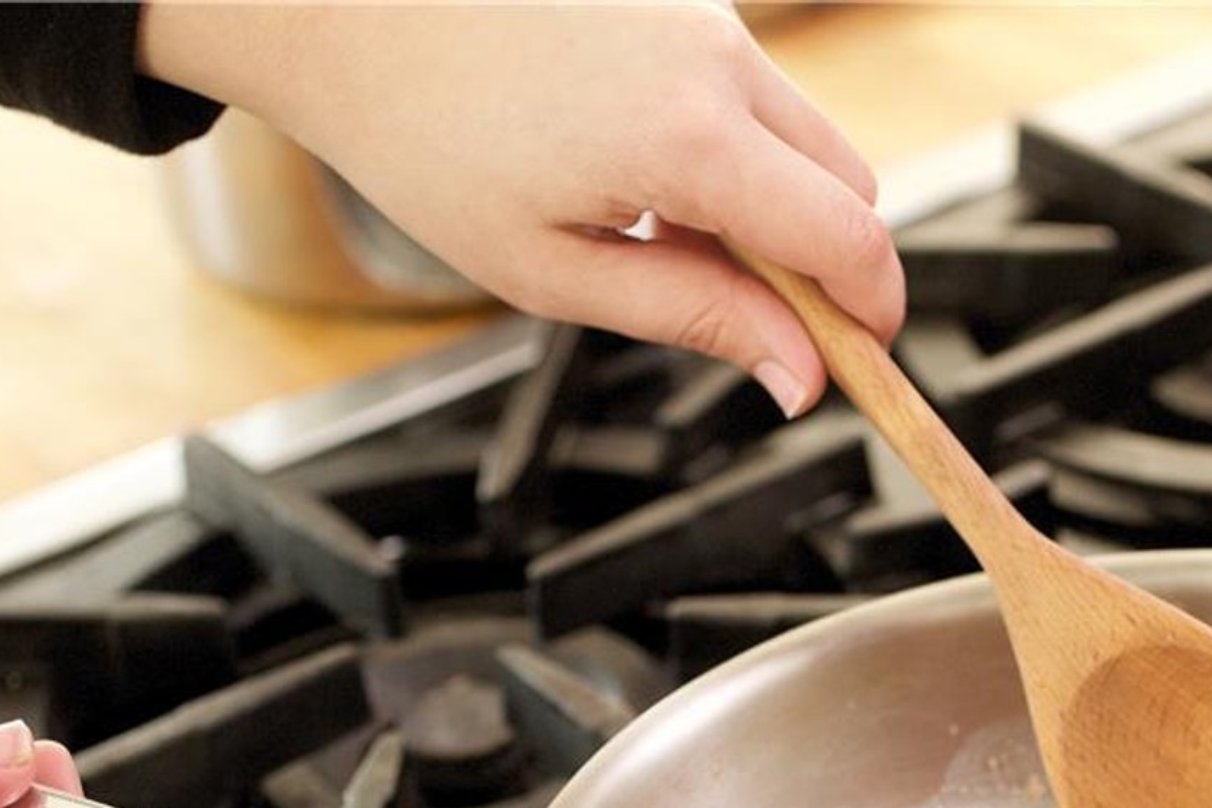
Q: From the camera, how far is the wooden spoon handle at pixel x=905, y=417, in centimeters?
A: Its depth is about 73.0 cm.
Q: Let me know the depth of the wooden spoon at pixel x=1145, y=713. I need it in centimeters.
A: 72.1 cm.
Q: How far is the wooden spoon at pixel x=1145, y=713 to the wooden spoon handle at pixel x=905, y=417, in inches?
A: 3.1 in
